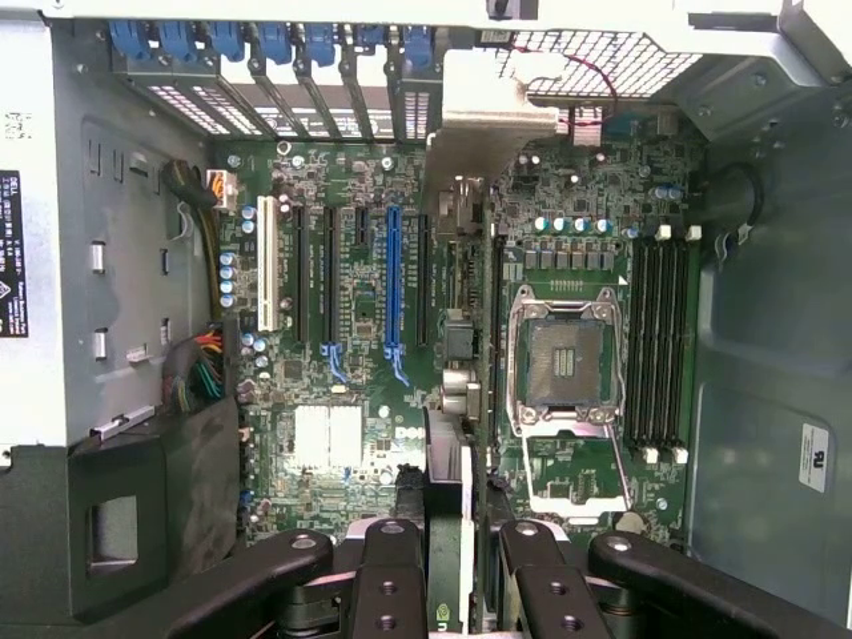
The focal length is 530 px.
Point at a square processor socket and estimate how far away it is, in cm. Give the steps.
Pixel: (563, 349)
Endpoints: (564, 320), (564, 406)
Span in the image = 406 − 320 = 86 px
Physical span ≈ 5.9 cm
Distance from the camera = focal length × physical span ÷ span in the image = 530 × 5.9 ÷ 86 = 36.4 cm
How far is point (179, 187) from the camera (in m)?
0.280
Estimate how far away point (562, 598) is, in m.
0.080
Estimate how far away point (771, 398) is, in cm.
28.0
